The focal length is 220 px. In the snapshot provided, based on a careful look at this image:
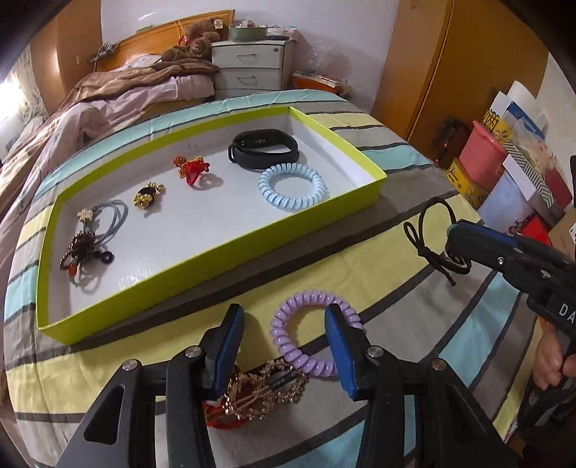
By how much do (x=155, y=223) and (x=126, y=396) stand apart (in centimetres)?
13.5

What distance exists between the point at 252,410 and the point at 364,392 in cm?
5.8

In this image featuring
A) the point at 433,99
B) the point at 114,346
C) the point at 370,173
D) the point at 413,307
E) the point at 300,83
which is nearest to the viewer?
the point at 114,346

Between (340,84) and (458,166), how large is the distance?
0.982m

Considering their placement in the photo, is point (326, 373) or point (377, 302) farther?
point (377, 302)

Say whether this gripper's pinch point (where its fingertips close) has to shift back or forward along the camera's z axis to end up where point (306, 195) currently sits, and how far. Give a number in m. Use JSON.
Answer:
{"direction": "forward", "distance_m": 0.046}

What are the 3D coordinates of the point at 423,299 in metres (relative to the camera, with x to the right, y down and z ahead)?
(0.101, 0.035, 0.137)

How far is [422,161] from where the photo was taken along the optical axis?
237 mm

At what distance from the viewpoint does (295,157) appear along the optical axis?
0.636 feet

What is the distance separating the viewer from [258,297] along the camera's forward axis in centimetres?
13.1

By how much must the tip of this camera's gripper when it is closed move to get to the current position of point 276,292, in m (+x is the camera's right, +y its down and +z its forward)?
(-0.005, -0.010, 0.003)

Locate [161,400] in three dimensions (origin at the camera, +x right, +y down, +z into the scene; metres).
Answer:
(-0.071, 0.084, 0.090)

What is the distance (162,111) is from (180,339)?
988mm

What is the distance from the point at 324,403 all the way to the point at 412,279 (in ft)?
0.349

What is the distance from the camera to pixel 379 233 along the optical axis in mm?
166

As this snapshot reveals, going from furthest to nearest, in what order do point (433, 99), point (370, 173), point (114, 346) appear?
point (433, 99), point (370, 173), point (114, 346)

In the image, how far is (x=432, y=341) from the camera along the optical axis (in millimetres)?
119

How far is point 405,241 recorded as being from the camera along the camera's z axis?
0.164 meters

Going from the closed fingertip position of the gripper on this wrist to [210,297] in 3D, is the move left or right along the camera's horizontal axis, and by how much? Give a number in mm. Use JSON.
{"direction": "left", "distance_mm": 46}

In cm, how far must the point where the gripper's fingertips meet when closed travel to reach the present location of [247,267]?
3.6

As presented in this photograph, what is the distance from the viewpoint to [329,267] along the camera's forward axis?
14.6cm

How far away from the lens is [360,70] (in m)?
1.073

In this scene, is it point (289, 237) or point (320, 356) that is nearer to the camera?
point (320, 356)

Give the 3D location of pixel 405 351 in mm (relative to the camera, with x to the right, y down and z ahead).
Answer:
(76, 64, 116)

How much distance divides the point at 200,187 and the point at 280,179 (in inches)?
2.75

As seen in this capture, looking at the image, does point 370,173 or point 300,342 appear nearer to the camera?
point 300,342

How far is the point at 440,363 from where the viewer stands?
0.063 metres
